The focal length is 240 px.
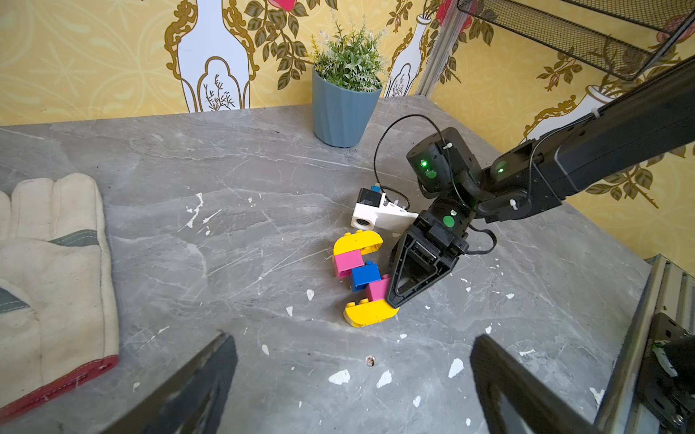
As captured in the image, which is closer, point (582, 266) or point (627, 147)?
point (627, 147)

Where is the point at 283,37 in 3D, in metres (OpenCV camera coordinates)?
(-0.140, -0.342, 0.514)

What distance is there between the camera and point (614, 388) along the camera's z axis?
12.30 inches

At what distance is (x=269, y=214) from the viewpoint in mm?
365

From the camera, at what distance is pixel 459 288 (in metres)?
0.359

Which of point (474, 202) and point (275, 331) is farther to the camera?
point (474, 202)

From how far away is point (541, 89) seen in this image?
63.9 centimetres

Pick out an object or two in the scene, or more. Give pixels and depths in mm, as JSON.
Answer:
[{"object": "pink brick", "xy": [377, 289], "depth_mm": 275}, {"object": "yellow bar", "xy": [370, 313], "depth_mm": 265}]

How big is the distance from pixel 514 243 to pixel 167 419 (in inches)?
20.74

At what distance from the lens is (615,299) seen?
421mm

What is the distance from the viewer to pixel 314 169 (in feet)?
1.495

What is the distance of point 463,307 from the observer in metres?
0.338

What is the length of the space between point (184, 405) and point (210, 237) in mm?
278

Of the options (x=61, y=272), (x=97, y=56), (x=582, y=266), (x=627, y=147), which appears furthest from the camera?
(x=582, y=266)

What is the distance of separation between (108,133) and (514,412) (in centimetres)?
56.9

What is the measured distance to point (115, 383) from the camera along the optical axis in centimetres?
20.8

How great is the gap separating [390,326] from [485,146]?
2.007 ft

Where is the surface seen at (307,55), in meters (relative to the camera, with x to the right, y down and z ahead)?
(-0.100, -0.339, 0.567)
